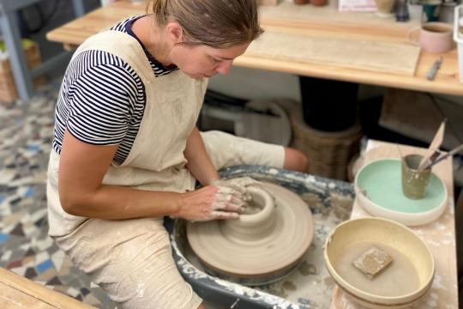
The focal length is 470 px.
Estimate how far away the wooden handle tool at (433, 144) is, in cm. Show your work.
Edge pixels: (446, 119), (420, 170)
Real size across the line of sight ≈ 16.2 cm
Apparent size = √((446 − 420)² + (170 − 119)²) = 57 px
Distance from the camera = focal length × real size ÷ apparent size = 470 × 16.2 ÷ 57 = 133.6 cm
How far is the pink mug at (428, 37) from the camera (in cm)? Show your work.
Edge pixels: (408, 36), (452, 37)
Real size across the line of sight ≈ 17.7 cm
Apparent size = √((452 − 408)² + (37 − 36)²) = 44 px
Distance from the camera = focal length × real size ÷ apparent size = 470 × 17.7 ÷ 44 = 189.1 cm
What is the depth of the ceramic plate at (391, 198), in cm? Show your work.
Edge pixels: (354, 177), (447, 205)
Real size across the line of sight ≈ 28.9 cm
Apparent size = √((447 − 354)² + (205 − 177)²) = 97 px
Distance from the camera = focal length × real size ÷ apparent size = 470 × 28.9 ÷ 97 = 140.0 cm
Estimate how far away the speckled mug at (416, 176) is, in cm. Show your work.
Edge pixels: (416, 154), (417, 199)
Real size across the line of sight ≈ 13.3 cm
Apparent size = √((417 − 416)² + (199 − 154)²) = 45 px
Distance from the camera = focal length × real size ÷ apparent size = 470 × 13.3 ÷ 45 = 138.9 cm
